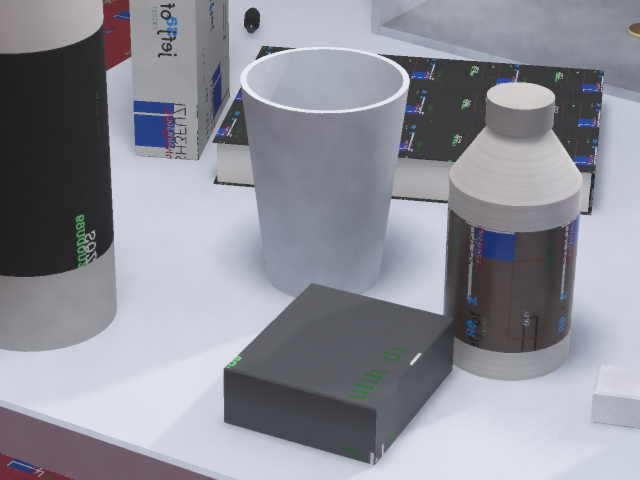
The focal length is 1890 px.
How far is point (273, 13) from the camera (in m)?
1.28
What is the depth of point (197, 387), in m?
0.86
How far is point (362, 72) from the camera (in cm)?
93.8
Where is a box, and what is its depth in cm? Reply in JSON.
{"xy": [339, 372], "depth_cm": 81.7}
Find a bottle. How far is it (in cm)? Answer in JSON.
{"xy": [512, 240], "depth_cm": 83.3}
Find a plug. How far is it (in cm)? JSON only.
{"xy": [252, 20], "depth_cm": 124.4}
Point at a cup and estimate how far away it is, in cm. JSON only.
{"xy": [323, 162], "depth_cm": 88.5}
